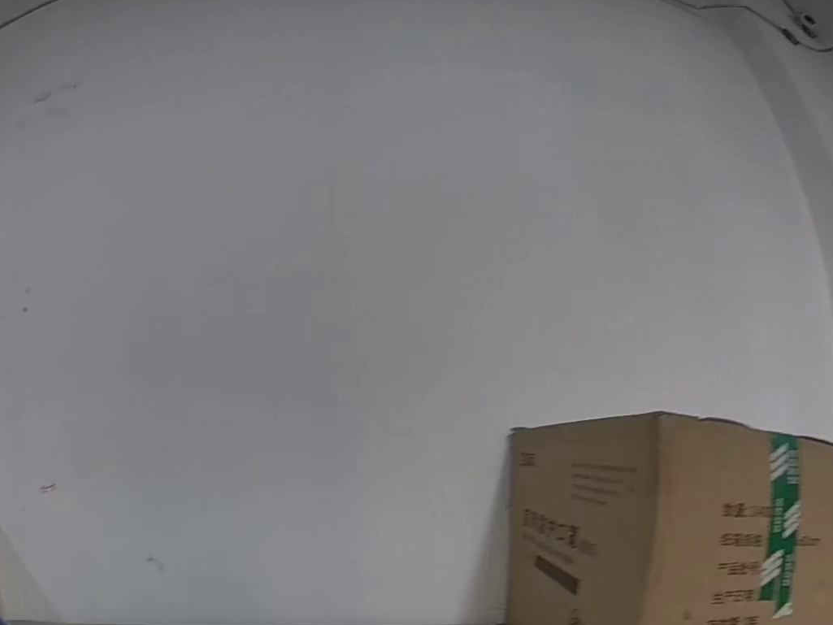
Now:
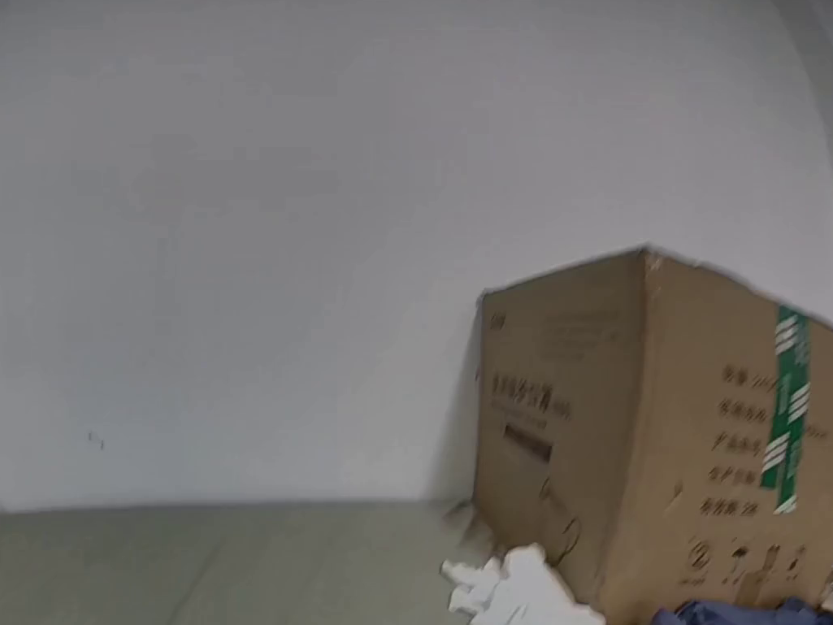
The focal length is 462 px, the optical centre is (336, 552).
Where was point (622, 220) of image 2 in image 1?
[632, 348]
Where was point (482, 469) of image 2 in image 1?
[513, 593]
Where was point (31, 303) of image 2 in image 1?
[96, 424]
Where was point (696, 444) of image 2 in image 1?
[700, 577]
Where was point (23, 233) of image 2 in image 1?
[88, 356]
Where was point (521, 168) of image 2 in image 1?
[542, 308]
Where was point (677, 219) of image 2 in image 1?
[682, 339]
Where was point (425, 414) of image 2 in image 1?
[461, 544]
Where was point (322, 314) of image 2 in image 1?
[368, 454]
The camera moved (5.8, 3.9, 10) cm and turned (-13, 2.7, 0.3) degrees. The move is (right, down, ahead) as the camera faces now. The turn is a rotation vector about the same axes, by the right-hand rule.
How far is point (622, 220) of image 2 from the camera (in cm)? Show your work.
In image 1: (632, 348)
Lens distortion: too large to triangulate
Depth ≈ 79.6 cm
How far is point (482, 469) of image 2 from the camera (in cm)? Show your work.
In image 1: (513, 593)
Lens distortion: too large to triangulate
Depth ≈ 100.1 cm
